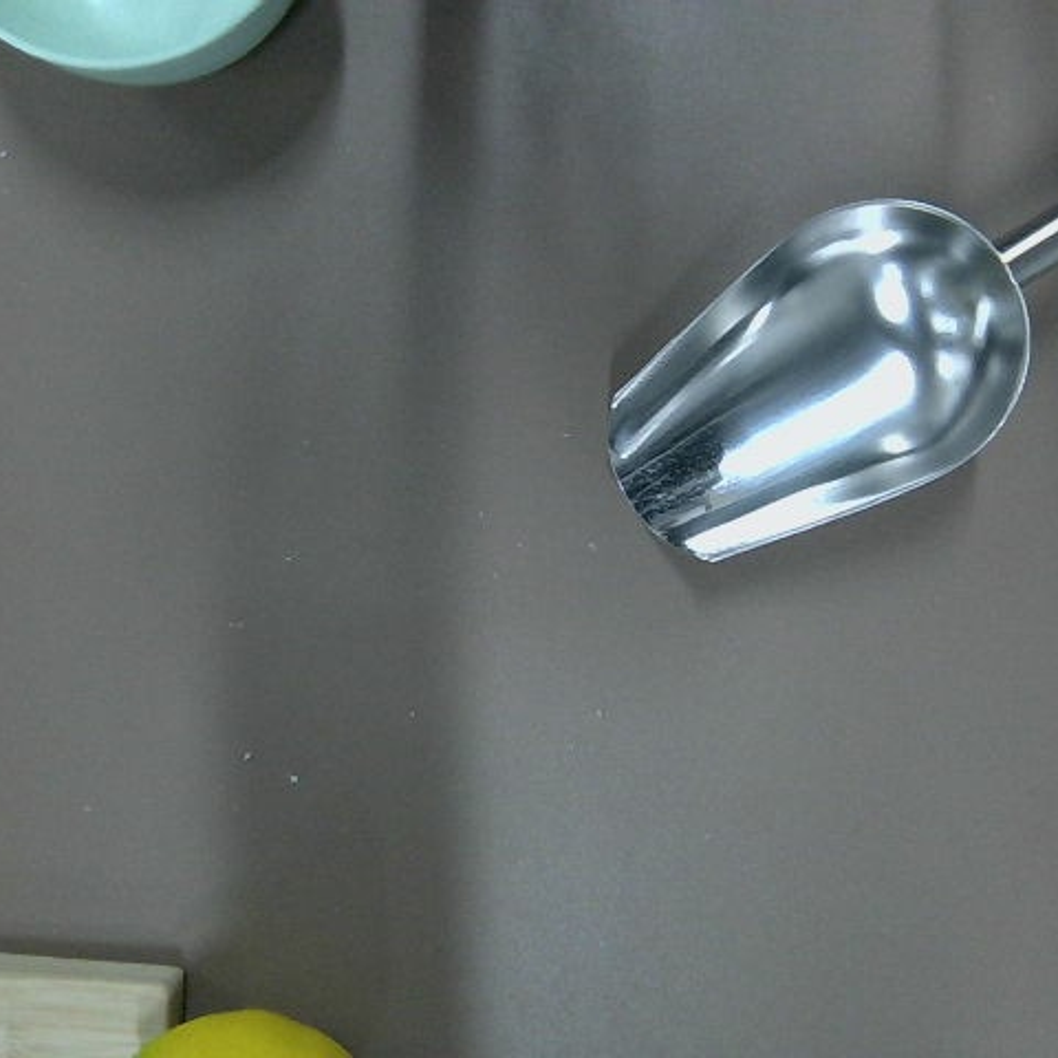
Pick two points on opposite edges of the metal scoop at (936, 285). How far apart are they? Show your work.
Physical span ≈ 8.5 cm
Opposite edges: (900, 200), (998, 429)
Apparent span = √((998 - 900)² + (429 - 200)²) = 249 px
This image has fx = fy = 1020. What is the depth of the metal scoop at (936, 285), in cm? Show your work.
Distance = focal length · physical span / apparent span = 1020 · 8.5 / 249 = 34.8 cm
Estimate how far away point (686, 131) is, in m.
0.382
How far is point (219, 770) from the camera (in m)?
0.384
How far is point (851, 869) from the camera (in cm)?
37.9
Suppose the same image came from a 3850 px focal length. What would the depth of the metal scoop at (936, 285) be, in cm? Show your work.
Distance = focal length · physical span / apparent span = 3850 · 8.5 / 249 = 131.4 cm
